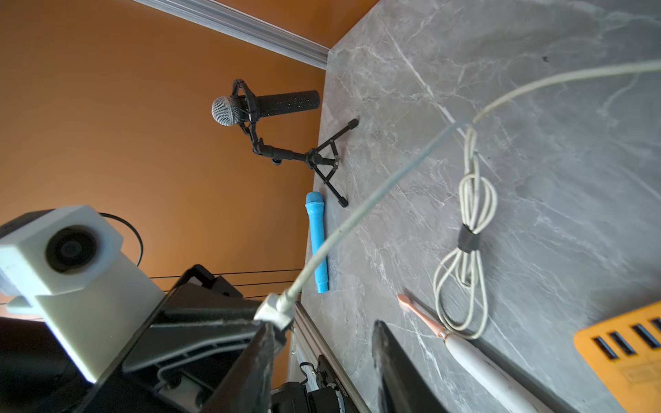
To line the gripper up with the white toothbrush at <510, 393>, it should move 0.169 m right and 0.151 m down.
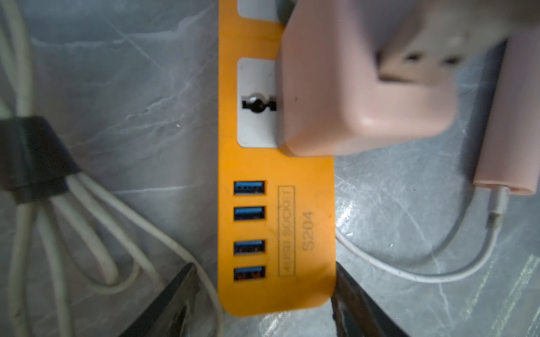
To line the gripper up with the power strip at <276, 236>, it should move 0.005 m right and 0.027 m up.
